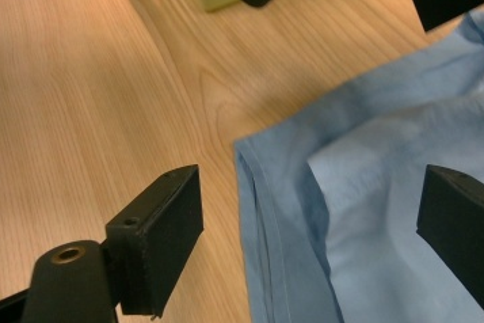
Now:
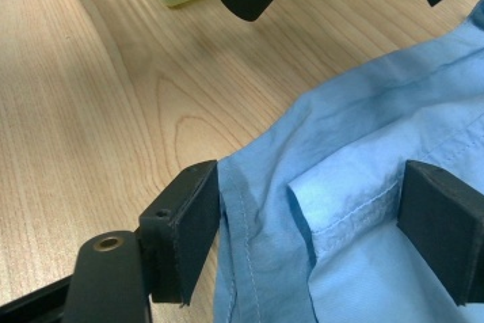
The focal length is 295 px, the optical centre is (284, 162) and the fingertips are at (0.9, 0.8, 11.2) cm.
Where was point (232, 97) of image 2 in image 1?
[261, 89]
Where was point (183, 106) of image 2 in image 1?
[222, 95]
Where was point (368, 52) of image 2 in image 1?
[373, 56]
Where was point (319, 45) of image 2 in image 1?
[331, 48]
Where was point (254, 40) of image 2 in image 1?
[277, 41]
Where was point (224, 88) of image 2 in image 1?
[254, 82]
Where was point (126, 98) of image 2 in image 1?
[176, 87]
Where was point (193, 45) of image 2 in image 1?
[227, 44]
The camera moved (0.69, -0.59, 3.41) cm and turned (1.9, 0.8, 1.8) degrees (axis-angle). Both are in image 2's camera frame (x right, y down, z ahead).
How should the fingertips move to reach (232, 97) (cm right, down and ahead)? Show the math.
Match in image 1: (261, 89)
Lens distortion: small
With the camera's turn undone = (261, 89) rotated by (-1.9, -0.8, -1.8) degrees = (255, 100)
Disparity in x = 255 - 232 = 23 px
Pixels from centre = 255 - 284 = -29 px
Depth = (focal length · move right - pixels from centre · move ahead) / disparity = (295 · 0.69 - (-29) · 3.41) / 23 = (203.55 - (-98.89)) / 23 = 302.44 / 23 = 13.1 cm
Right of the camera = (x - centre x) · depth / focal length = (232 - 284) · 13.1 / 295 = -2.3 cm
Down from the camera = (y - centre y) · depth / focal length = (97 - 162) · 13.1 / 295 = -2.9 cm
From the fingertips = (right, down, depth) - fingertips = (-2.3, -2.9, 13.1) - (0.9, 0.8, 11.2) = (-3.2, -3.7, 1.9) cm
Would the fingertips close on that exact spot? no
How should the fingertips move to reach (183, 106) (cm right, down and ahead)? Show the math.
Match in image 1: (222, 95)
Lens distortion: small
With the camera's turn undone = (222, 95) rotated by (-1.9, -0.8, -1.8) degrees = (216, 107)
Disparity in x = 216 - 183 = 33 px
Pixels from centre = 216 - 284 = -68 px
Depth = (focal length · move right - pixels from centre · move ahead) / disparity = (295 · 0.69 - (-68) · 3.41) / 33 = (203.55 - (-231.88)) / 33 = 435.43 / 33 = 13.2 cm
Right of the camera = (x - centre x) · depth / focal length = (183 - 284) · 13.2 / 295 = -4.5 cm
Down from the camera = (y - centre y) · depth / focal length = (106 - 162) · 13.2 / 295 = -2.5 cm
From the fingertips = (right, down, depth) - fingertips = (-4.5, -2.5, 13.2) - (0.9, 0.8, 11.2) = (-5.4, -3.3, 2.0) cm
Would the fingertips close on that exact spot? no
